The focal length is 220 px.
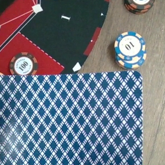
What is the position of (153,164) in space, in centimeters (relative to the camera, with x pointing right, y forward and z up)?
(9.3, 29.2, -10.8)

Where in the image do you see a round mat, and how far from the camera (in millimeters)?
(54, 37), 318 millimeters

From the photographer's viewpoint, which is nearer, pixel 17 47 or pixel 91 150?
pixel 91 150

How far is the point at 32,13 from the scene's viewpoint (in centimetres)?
32.4

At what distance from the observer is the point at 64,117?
0.238 feet

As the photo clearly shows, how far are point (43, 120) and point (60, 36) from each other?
259 mm

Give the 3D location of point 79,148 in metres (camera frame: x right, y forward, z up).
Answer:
(-0.001, 0.072, -0.022)

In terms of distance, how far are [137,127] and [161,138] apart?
249 millimetres

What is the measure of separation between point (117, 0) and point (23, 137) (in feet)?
0.996

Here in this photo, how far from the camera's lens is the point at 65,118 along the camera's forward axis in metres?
0.073

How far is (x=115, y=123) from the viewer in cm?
7.3

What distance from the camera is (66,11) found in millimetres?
325

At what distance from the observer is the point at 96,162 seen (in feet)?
0.233

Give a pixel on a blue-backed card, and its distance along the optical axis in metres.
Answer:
(54, 141), 0.072 metres

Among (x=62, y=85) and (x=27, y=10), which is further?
(x=27, y=10)

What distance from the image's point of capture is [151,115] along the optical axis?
30.4 cm

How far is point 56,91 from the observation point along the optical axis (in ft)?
0.242

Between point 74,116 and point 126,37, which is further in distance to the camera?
point 126,37

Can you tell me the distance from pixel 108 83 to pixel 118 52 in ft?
0.767
